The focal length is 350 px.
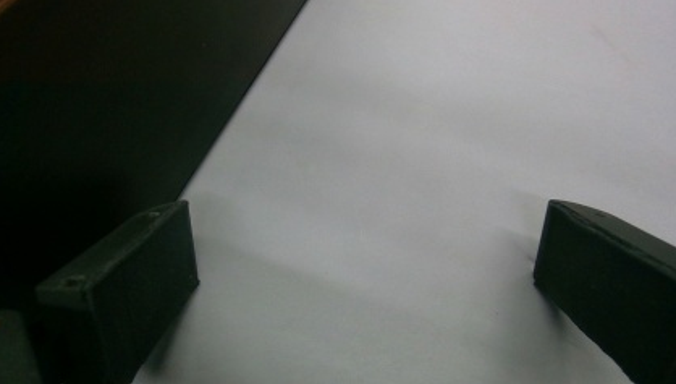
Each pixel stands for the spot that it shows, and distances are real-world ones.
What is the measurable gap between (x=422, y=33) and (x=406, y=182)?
7.7cm

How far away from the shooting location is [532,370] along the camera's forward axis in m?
0.103

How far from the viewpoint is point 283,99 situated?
0.144 meters

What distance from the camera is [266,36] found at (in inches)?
5.84

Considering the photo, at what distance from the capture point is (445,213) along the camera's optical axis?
0.401ft

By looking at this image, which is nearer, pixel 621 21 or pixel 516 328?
pixel 516 328

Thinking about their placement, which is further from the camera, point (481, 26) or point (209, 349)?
point (481, 26)

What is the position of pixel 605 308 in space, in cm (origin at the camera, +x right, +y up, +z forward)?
(5.5, -2.4, 7.2)

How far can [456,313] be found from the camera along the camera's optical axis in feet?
0.356

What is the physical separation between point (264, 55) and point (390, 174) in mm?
76

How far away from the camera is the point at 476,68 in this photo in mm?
150

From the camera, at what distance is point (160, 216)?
77 mm

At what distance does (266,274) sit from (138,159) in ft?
0.172

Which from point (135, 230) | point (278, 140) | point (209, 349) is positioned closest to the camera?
point (135, 230)

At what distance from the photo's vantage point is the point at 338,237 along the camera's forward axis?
120mm

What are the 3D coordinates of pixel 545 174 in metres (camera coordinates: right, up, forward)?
(0.076, 0.007, 0.128)

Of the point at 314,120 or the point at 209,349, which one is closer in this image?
the point at 209,349

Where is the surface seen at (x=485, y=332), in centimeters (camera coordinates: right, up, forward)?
(4.5, -4.2, 10.6)

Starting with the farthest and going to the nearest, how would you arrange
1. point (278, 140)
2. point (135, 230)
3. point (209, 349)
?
1. point (278, 140)
2. point (209, 349)
3. point (135, 230)

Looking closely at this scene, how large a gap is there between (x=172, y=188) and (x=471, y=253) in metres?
0.104

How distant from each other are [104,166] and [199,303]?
45mm

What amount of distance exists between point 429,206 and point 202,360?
8.5cm

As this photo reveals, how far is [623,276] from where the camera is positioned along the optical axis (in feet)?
0.222
